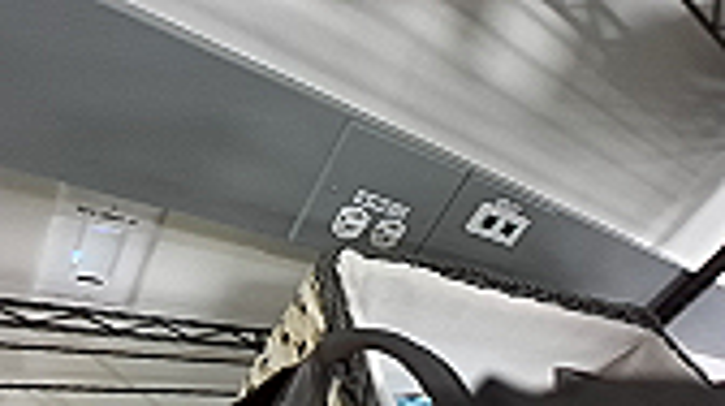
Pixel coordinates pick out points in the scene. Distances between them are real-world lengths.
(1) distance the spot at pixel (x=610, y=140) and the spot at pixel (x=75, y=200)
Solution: About 52.8 centimeters
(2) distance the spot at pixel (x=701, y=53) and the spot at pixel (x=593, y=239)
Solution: About 22.0 centimeters
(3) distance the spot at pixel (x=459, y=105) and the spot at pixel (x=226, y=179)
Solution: About 21.5 centimeters
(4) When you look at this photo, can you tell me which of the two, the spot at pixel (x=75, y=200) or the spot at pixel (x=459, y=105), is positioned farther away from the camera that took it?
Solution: The spot at pixel (x=459, y=105)
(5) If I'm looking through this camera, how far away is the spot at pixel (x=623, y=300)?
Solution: About 54.8 centimeters
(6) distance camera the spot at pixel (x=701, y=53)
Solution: About 40.1 centimeters
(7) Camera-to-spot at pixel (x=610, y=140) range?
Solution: About 43.2 centimeters
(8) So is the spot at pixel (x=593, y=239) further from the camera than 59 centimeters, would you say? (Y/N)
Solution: N
